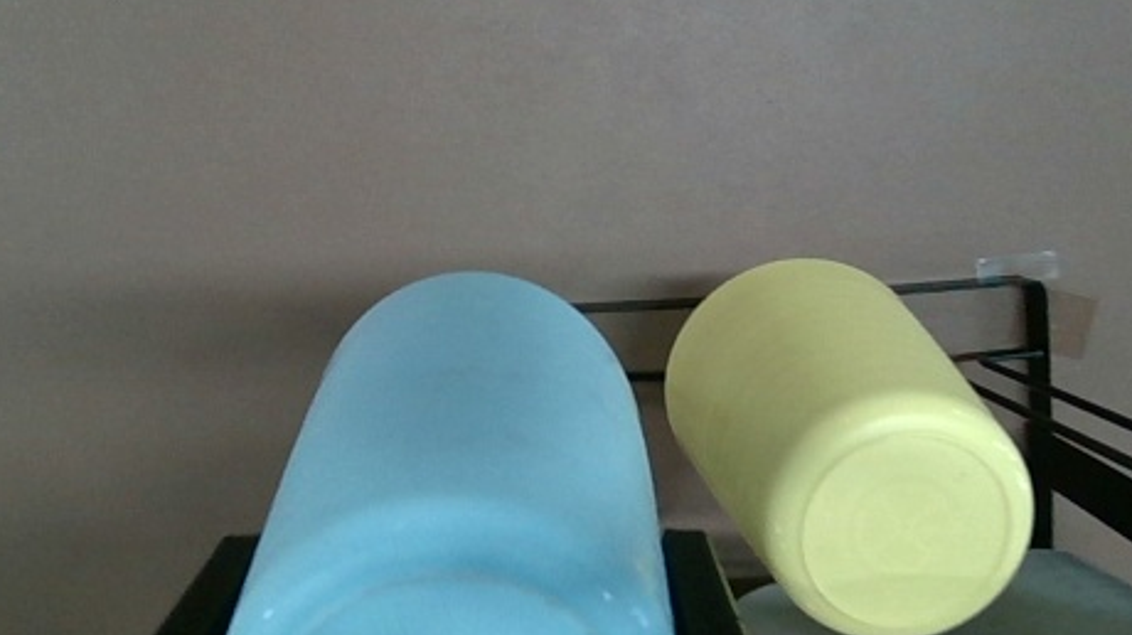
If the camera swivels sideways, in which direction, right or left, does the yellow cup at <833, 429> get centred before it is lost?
right

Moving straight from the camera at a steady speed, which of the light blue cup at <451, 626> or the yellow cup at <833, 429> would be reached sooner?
the light blue cup

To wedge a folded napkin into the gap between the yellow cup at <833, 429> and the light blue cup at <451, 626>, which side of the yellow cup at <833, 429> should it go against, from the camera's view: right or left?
left

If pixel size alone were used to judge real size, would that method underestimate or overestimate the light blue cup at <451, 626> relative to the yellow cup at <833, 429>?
overestimate

